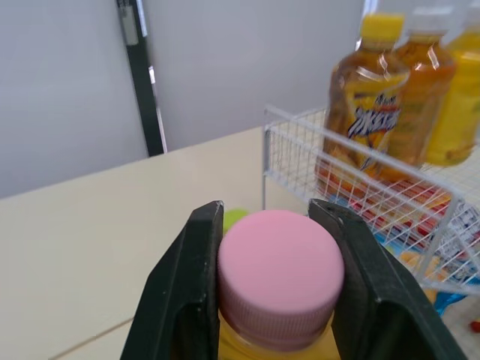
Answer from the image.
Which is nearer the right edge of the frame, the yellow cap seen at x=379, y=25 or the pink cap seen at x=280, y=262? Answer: the yellow cap
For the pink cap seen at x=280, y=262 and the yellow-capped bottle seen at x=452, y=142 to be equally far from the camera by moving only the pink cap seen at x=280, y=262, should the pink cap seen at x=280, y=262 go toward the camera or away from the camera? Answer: away from the camera
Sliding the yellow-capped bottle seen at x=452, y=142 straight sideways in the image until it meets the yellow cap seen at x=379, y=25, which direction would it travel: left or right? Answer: left
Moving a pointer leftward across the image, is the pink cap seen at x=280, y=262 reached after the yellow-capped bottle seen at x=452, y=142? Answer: yes
